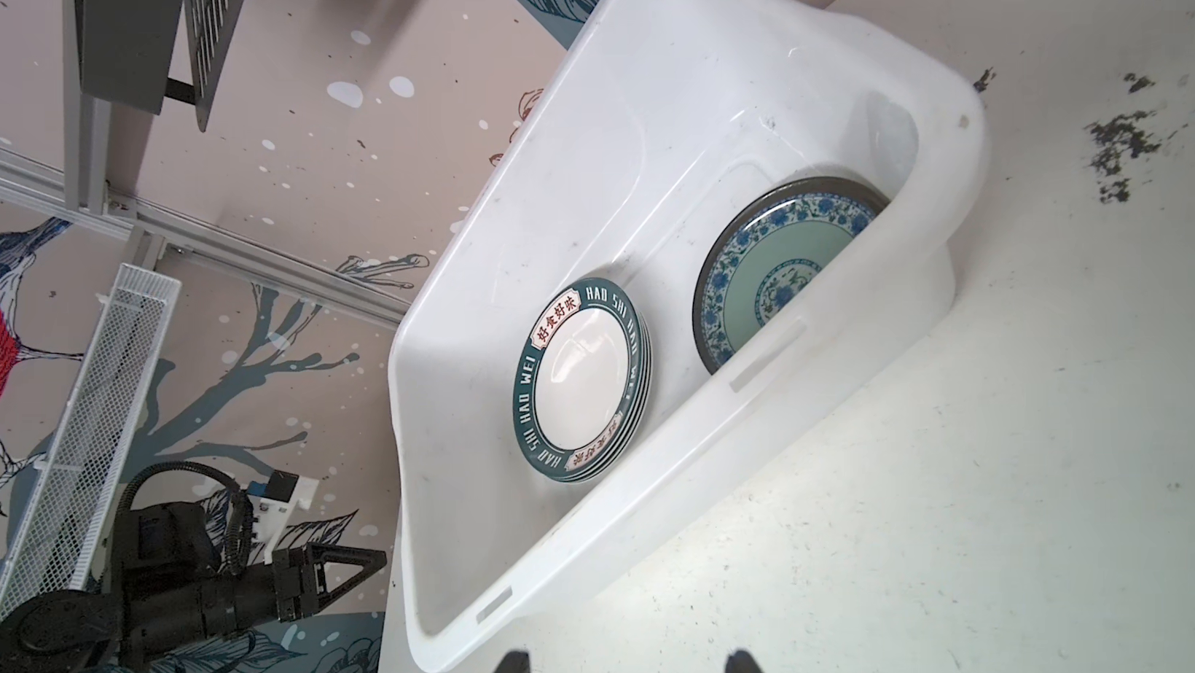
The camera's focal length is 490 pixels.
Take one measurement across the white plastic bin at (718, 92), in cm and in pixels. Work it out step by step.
Real size ≈ 37.2 cm
Opposite edges: (465, 655), (859, 18)
Size in pixels = √((859 - 465)² + (655 - 18)²) = 749 px
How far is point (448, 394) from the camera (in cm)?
50.8
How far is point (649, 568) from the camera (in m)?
0.40
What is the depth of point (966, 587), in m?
0.26
